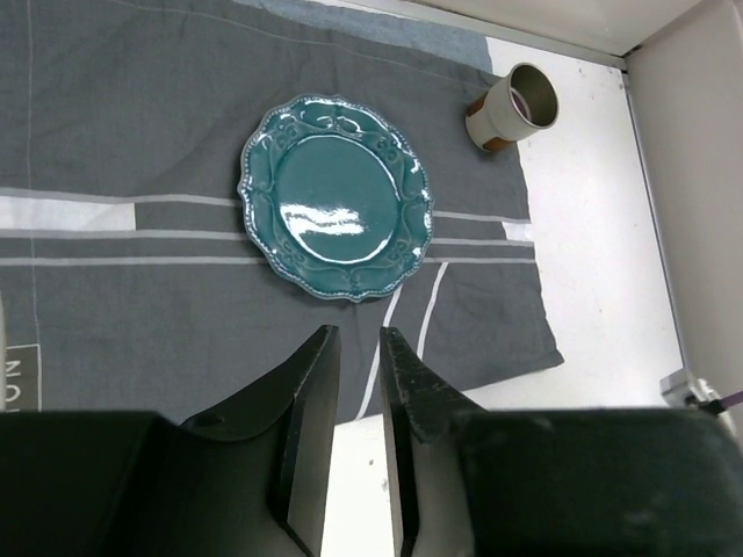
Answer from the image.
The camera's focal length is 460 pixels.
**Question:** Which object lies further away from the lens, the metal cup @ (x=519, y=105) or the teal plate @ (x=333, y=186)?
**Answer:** metal cup

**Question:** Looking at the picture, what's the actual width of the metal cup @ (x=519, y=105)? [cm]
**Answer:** 7

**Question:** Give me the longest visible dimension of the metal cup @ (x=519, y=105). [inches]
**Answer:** 4

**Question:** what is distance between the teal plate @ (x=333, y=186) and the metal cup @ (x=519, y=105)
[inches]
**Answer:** 10

